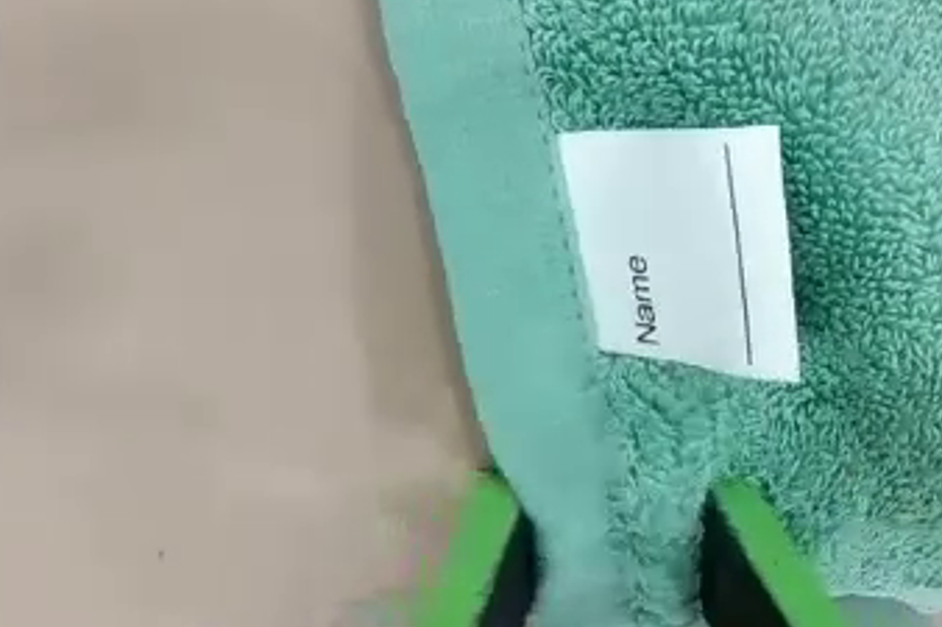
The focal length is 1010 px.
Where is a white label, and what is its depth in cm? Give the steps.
Location: (678, 210)
Edge pixels: (583, 265), (788, 247)
Size in the image = sqrt((788 - 583)**2 + (265 - 247)**2) = 206 px
Physical size ~ 2.7 cm
Depth = focal length * physical size / size in the image = 1010 * 2.7 / 206 = 13.2 cm
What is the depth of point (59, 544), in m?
0.160
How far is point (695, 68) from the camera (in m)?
0.124
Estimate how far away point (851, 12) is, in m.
0.120
